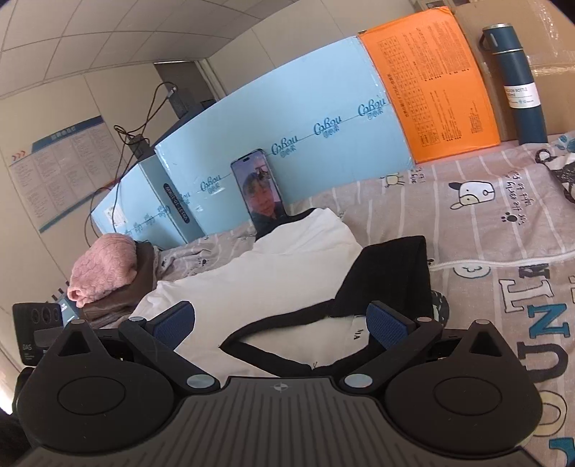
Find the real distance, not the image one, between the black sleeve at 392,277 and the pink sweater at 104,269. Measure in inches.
Close to 24 inches.
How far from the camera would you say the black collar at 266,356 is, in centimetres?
Roughly 22 centimetres from the viewpoint.
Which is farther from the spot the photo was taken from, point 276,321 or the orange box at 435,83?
The orange box at 435,83, I'd say.
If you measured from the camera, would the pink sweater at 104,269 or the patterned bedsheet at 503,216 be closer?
The patterned bedsheet is closest.
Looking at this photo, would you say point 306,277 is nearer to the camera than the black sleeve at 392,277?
no
